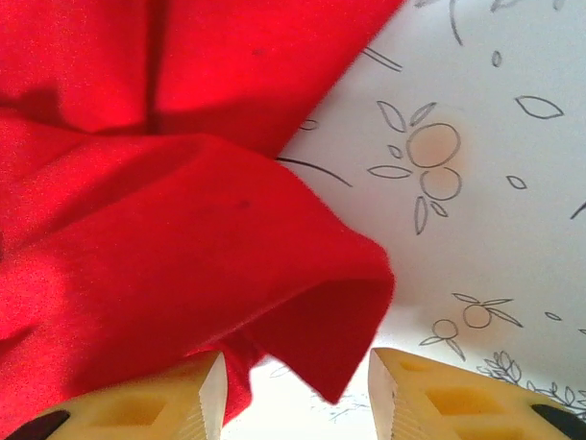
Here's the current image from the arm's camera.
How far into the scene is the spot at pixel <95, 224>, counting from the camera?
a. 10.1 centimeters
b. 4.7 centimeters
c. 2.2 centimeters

a

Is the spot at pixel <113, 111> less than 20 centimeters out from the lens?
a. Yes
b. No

a

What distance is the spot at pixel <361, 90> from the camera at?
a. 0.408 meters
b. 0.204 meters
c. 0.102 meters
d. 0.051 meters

c

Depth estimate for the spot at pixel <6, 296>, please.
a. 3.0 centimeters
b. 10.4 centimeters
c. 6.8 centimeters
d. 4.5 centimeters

b

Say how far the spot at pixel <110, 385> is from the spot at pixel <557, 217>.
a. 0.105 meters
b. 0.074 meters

a

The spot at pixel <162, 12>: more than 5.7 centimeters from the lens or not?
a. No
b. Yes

b

